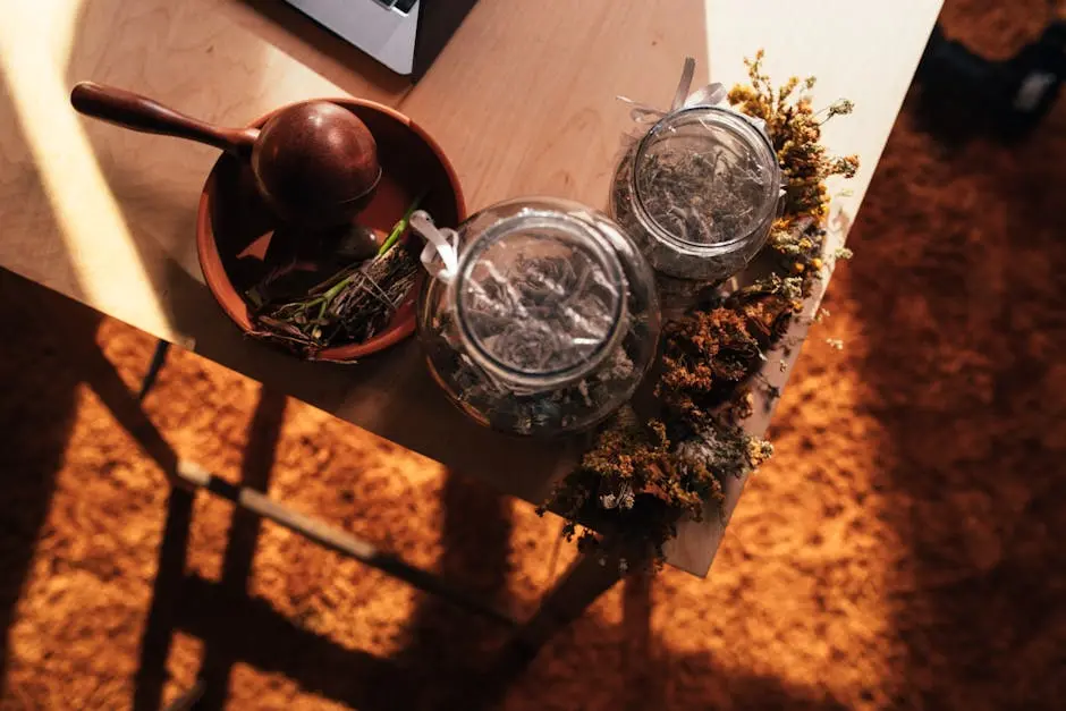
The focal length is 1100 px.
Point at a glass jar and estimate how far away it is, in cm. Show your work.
Position in the image: (536, 315)
Endpoints: (412, 227), (643, 374)
Size in the image = sqrt((643 - 412)**2 + (374 - 227)**2) = 274 px
Physical size ~ 16.5 cm
Depth = focal length * physical size / size in the image = 1100 * 16.5 / 274 = 66.2 cm
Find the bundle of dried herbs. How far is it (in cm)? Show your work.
Position in the image: (712, 355)
Endpoints: (626, 546), (839, 101)
Size in the image = sqrt((839 - 626)**2 + (546 - 101)**2) = 493 px
Physical size ~ 34.4 cm
Depth = focal length * physical size / size in the image = 1100 * 34.4 / 493 = 76.8 cm
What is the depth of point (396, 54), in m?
0.837
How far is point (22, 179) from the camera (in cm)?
81.3
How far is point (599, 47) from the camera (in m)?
0.851
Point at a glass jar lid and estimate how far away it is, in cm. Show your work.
Position in the image: (540, 297)
Endpoints: (535, 388), (544, 211)
Size in the image = sqrt((544 - 535)**2 + (388 - 211)**2) = 177 px
Physical size ~ 10.5 cm
Depth = focal length * physical size / size in the image = 1100 * 10.5 / 177 = 65.3 cm
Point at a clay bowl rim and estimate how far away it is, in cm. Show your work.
Position in the image: (237, 301)
Endpoints: (217, 301), (446, 158)
Size in the image = sqrt((446 - 217)**2 + (301 - 158)**2) = 270 px
Physical size ~ 18.6 cm
Depth = focal length * physical size / size in the image = 1100 * 18.6 / 270 = 75.8 cm
